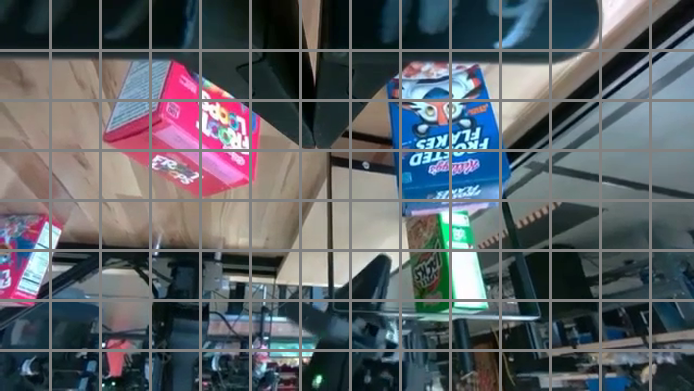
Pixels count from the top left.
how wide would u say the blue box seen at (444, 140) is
Approximately 7.1 centimetres.

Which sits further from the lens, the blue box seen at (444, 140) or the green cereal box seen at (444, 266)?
The green cereal box.

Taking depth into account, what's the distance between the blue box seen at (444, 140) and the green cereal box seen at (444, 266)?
Approximately 17.8 centimetres.

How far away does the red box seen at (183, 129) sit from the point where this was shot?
Approximately 17.7 centimetres.

